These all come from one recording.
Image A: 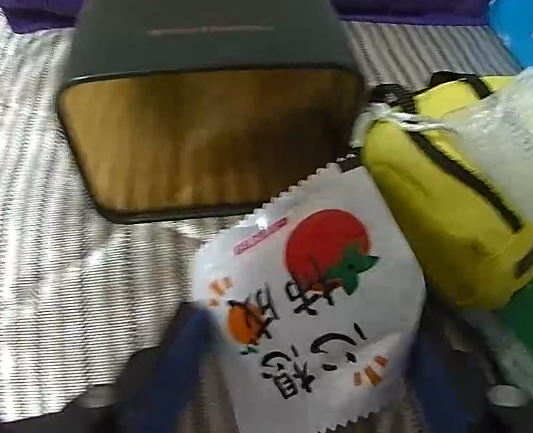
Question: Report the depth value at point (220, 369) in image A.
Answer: Somewhere near 12.1 centimetres.

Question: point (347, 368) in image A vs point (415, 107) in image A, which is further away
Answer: I'd go with point (415, 107) in image A.

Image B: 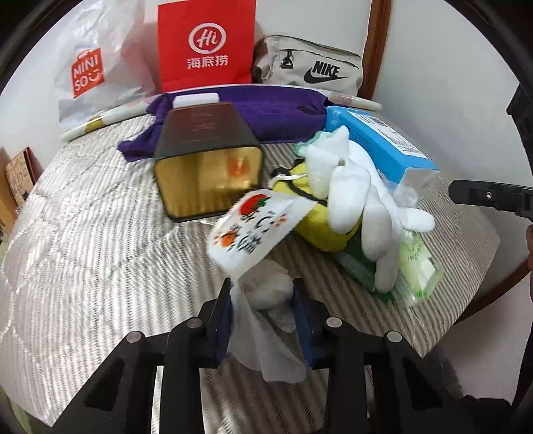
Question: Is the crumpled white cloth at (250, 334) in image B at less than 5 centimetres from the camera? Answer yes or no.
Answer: No

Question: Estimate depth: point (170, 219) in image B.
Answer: About 16.2 centimetres from the camera.

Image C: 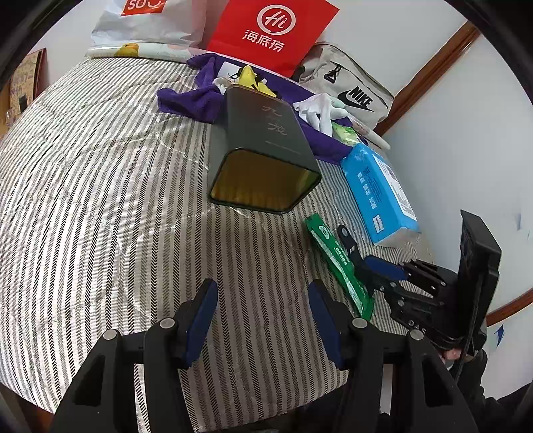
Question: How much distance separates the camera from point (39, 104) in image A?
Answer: I'd estimate 17.0 centimetres.

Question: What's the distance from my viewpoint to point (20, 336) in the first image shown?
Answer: Estimated at 11.9 centimetres.

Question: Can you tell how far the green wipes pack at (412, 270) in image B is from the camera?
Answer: Its depth is about 12.1 centimetres.

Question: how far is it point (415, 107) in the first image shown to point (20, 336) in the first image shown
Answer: About 15.2 centimetres apart.

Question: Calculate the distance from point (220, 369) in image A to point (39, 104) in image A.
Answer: Roughly 13.7 centimetres in a straight line.

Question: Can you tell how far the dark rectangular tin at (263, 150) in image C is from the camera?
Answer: I'd estimate 13.0 centimetres.

